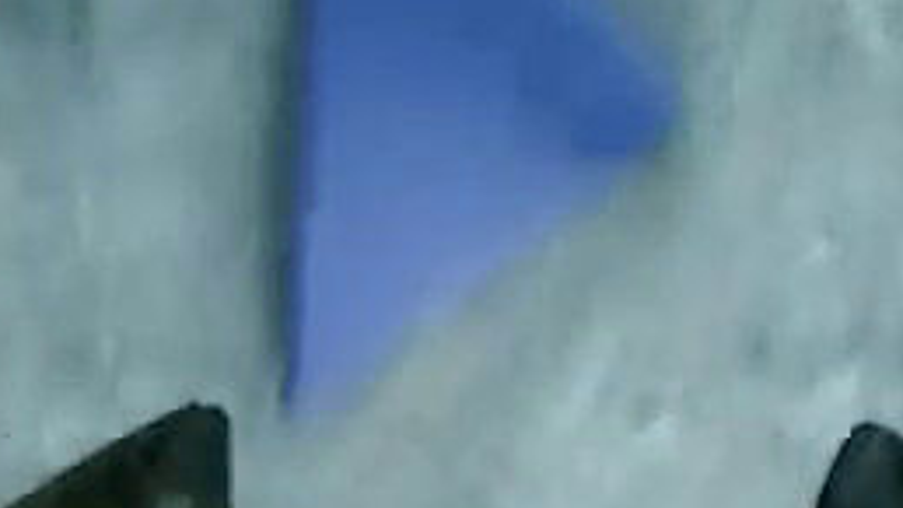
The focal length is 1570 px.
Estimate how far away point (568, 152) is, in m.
0.137
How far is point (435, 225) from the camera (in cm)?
13.9
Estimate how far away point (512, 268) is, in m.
0.150
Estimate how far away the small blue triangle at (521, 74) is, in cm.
13.6
